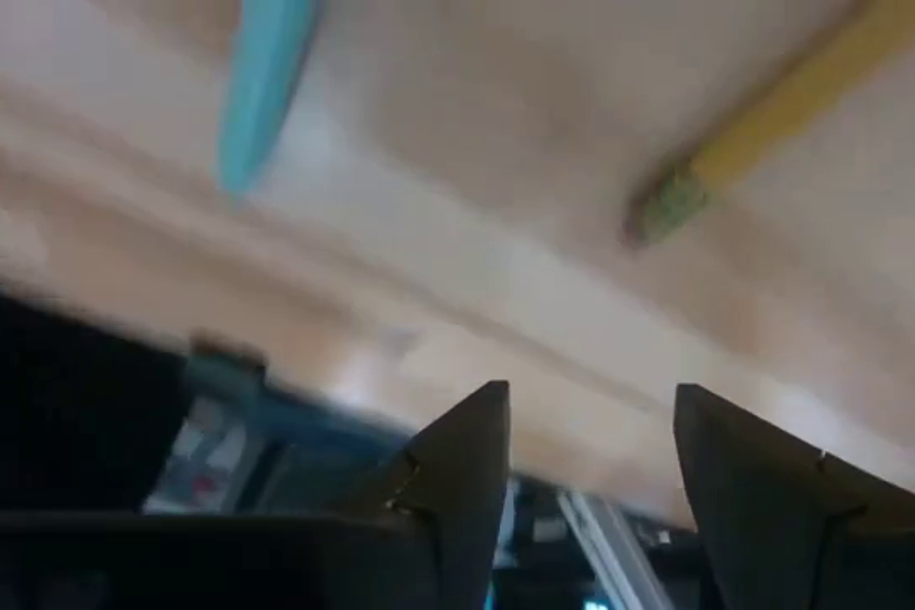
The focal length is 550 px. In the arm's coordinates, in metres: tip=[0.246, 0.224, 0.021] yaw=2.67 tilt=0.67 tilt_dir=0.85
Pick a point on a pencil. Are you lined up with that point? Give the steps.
Pencil: at (787, 109)
Where the gripper would land, going straight down: (614, 273)
Offset right in the image ≈ 0.021 m
Offset up in the image ≈ 0.048 m
Image right, in the arm's axes = (cos(yaw), sin(yaw)) = (cos(2.67), sin(2.67)) = (-0.891, 0.454)
Image up, in the arm's axes = (-sin(yaw), cos(yaw)) = (-0.454, -0.891)
Move = offset right × image right + offset up × image up = 0.021 × (-0.891, 0.454) + 0.048 × (-0.454, -0.891) = (-0.041, -0.033) m
Goal = tip + move = (0.246, 0.224) + (-0.041, -0.033) = (0.205, 0.191) m
Distance to move = √((-0.041)² + (-0.033)²) = 0.053 m
Lined up (within 0.02 m)? 0.053 ≥ 0.02, so no
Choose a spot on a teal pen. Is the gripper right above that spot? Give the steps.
Teal pen: at (263, 85)
Where the gripper would land, going straight down: (614, 273)
Offset right in the image ≈ -0.062 m
Offset up in the image ≈ 0.046 m
Image right, in the arm's axes = (cos(yaw), sin(yaw)) = (cos(2.67), sin(2.67)) = (-0.891, 0.454)
Image up, in the arm's axes = (-sin(yaw), cos(yaw)) = (-0.454, -0.891)
Move = offset right × image right + offset up × image up = -0.062 × (-0.891, 0.454) + 0.046 × (-0.454, -0.891) = (0.034, -0.069) m
Goal = tip + move = (0.246, 0.224) + (0.034, -0.069) = (0.280, 0.155) m
Distance to move = √(0.034² + (-0.069)²) = 0.077 m
Lined up (within 0.02 m)? 0.077 ≥ 0.02, so no
